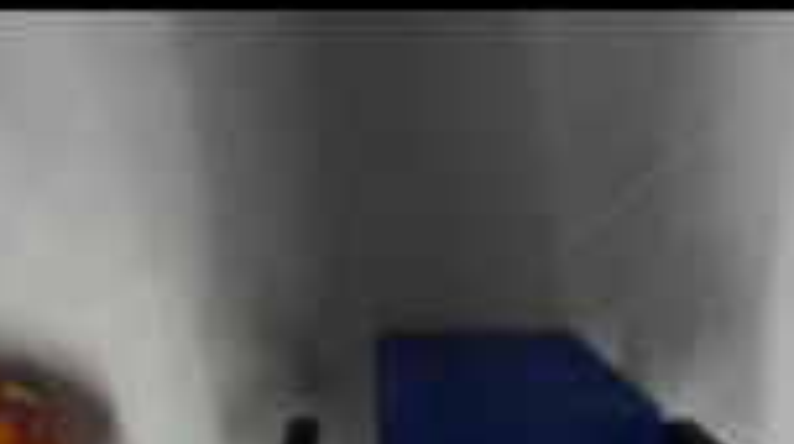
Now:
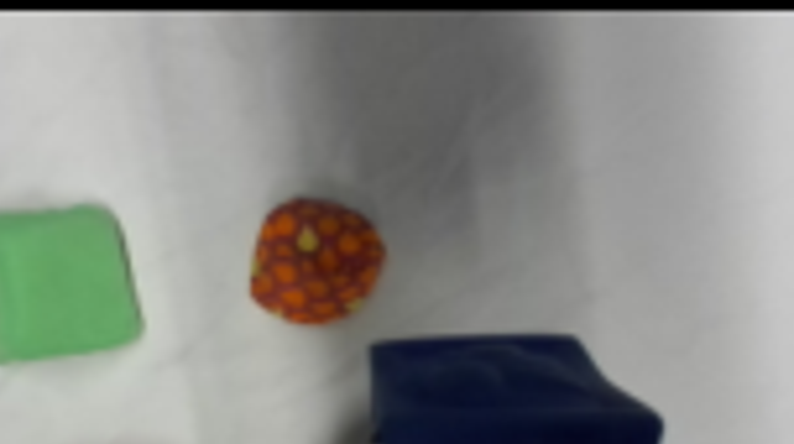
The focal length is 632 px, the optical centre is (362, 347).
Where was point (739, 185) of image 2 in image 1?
out of view
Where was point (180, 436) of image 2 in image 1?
out of view
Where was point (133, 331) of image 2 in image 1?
out of view
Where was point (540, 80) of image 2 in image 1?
[452, 103]
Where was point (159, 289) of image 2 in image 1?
out of view
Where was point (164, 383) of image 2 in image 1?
out of view
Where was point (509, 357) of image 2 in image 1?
on the gripper
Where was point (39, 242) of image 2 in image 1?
out of view
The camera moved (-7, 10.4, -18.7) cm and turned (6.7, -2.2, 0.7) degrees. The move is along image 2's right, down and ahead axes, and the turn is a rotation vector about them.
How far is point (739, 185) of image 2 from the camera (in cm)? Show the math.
In image 1: out of view, so can't triangulate
Depth by eye ≈ 34.8 cm
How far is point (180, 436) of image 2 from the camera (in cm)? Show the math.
In image 1: out of view, so can't triangulate
Depth by eye ≈ 38.3 cm
